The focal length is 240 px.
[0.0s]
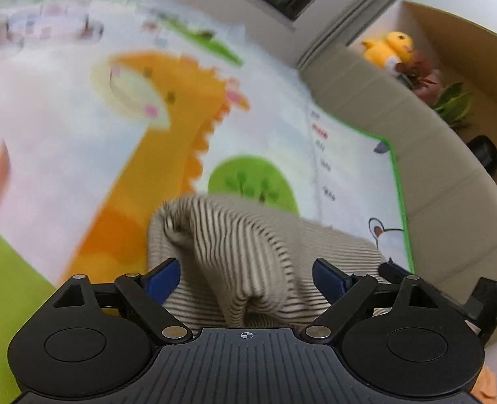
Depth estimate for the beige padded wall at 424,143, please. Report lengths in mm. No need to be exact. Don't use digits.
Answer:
five hundred thirty-two millimetres
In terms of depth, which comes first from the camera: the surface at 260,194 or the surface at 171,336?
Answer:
the surface at 171,336
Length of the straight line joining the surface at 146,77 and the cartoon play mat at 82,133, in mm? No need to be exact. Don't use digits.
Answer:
one hundred fifty-six millimetres
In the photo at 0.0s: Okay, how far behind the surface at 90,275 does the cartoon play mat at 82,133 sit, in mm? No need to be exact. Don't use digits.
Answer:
fifty-three millimetres
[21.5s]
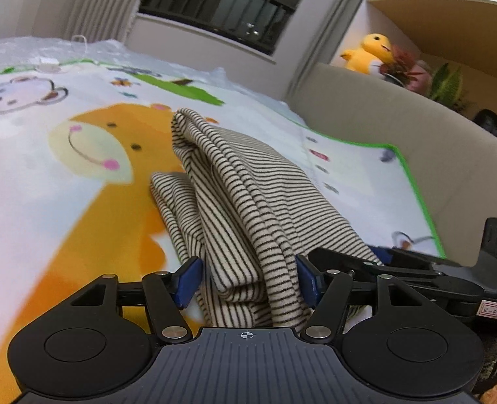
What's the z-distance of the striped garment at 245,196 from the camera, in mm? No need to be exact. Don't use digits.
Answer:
one hundred twenty-eight millimetres
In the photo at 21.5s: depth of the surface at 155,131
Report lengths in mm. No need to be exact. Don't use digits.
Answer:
three hundred seventeen millimetres
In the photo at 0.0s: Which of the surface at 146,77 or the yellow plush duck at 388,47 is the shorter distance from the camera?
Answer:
the surface at 146,77
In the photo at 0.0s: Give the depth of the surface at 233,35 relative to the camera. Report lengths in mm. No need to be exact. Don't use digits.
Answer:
eight hundred twenty-seven millimetres
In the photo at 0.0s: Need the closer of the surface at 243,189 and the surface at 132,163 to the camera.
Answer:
the surface at 132,163
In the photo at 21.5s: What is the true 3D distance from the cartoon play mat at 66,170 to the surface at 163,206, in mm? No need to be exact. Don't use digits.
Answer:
one hundred eleven millimetres
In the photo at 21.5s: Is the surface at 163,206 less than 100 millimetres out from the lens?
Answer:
no
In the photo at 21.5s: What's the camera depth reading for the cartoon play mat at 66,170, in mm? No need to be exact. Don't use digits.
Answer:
one hundred eighty-seven millimetres
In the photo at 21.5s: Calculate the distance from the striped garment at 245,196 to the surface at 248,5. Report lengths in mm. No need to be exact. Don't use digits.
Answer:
two thousand two hundred eighty-four millimetres
